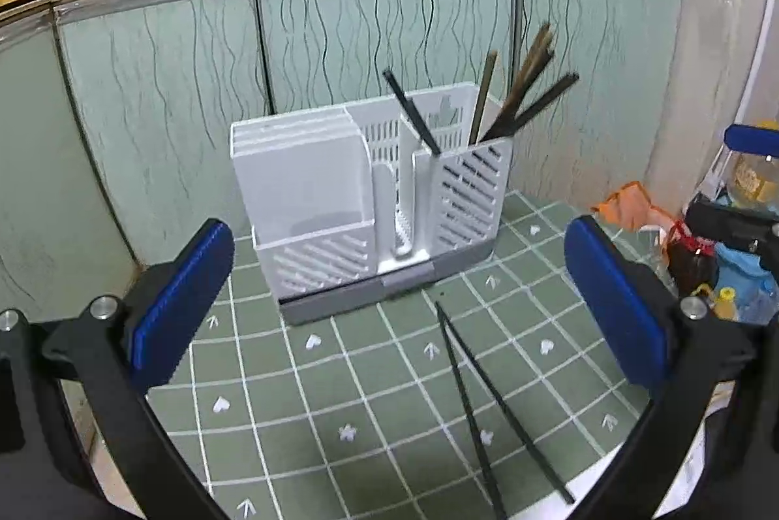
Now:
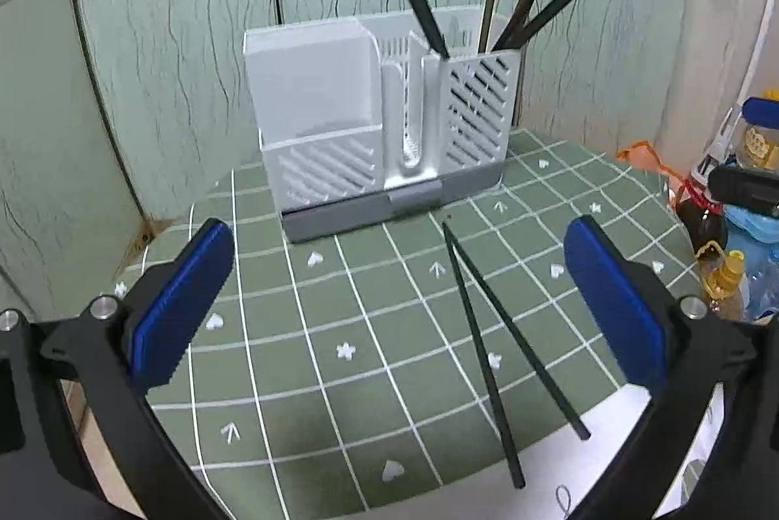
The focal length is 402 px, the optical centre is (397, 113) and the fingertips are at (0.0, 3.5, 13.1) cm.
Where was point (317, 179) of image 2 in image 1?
[312, 271]
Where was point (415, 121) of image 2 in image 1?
[406, 204]
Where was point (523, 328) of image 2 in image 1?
[513, 405]
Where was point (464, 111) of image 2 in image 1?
[455, 198]
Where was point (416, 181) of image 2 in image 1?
[409, 264]
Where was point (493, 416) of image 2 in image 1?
[485, 488]
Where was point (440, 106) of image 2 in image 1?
[431, 196]
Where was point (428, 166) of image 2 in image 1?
[420, 249]
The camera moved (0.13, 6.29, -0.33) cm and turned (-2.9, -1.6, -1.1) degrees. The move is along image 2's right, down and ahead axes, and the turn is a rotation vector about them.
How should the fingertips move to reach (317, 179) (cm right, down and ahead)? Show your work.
Match in image 1: (312, 271)
Lens distortion: too large to triangulate
Estimated depth ~ 34.2 cm
Right of the camera ~ -6.9 cm
Down from the camera ~ 5.8 cm
From the fingertips = (right, down, depth) - fingertips = (-6.9, 5.8, 34.2) - (0.0, 3.5, 13.1) = (-6.9, 2.3, 21.1) cm
Between the fingers? no
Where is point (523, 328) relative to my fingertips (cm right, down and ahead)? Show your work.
Match in image 1: (513, 405)
Lens distortion: too large to triangulate
Estimated depth ~ 27.1 cm
Right of the camera ~ 9.9 cm
Down from the camera ~ 16.8 cm
From the fingertips = (right, down, depth) - fingertips = (9.9, 16.8, 27.1) - (0.0, 3.5, 13.1) = (9.9, 13.3, 14.0) cm
Between the fingers? no
